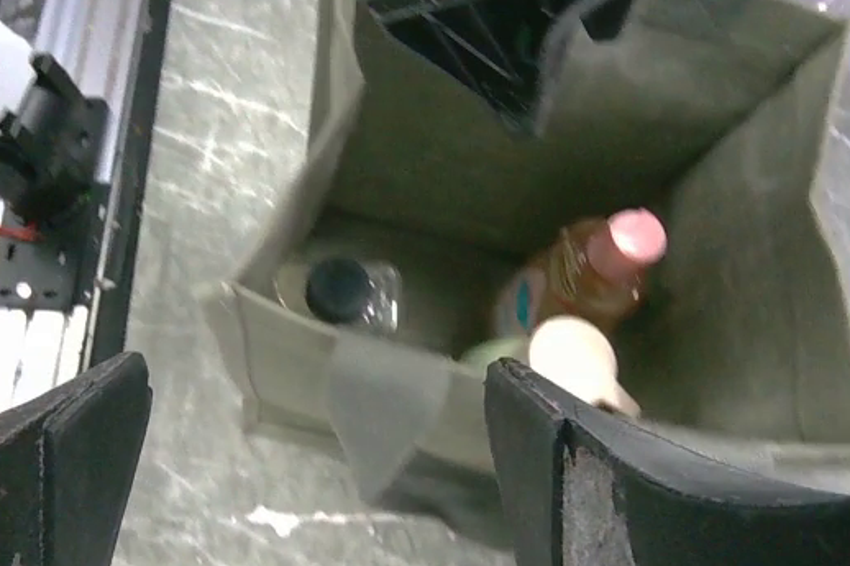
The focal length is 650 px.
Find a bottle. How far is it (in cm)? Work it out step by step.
Location: (586, 276)
Edges: (549, 247), (618, 320)
Size in pixels = sqrt((618 - 549)^2 + (320 - 247)^2) = 100 px
Actual size: about 6.1 cm
Distance from the camera = focal length * actual size / size in pixels = 650 * 6.1 / 100 = 39.6 cm
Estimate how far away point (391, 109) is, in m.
0.409
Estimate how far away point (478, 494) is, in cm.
32.3
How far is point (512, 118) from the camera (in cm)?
22.6
